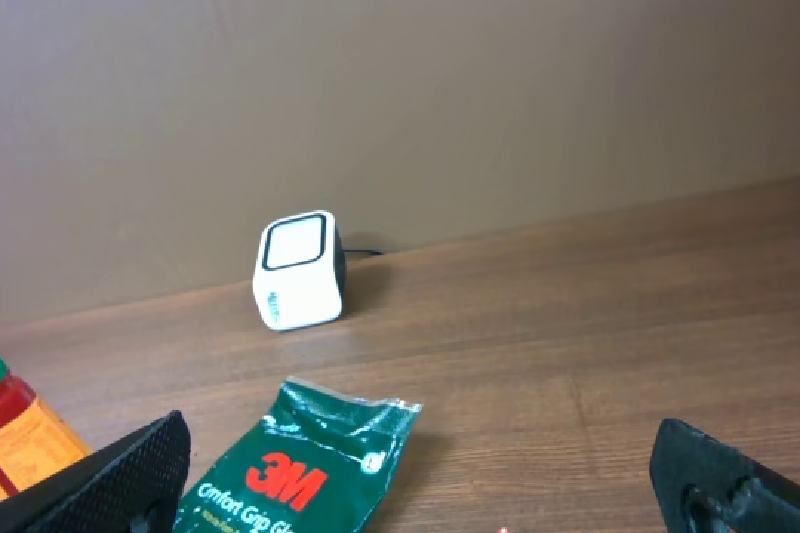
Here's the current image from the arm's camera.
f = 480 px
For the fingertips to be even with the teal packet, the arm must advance 0.154 meters.
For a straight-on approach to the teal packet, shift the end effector 0.081 meters to the left and 0.187 meters down.
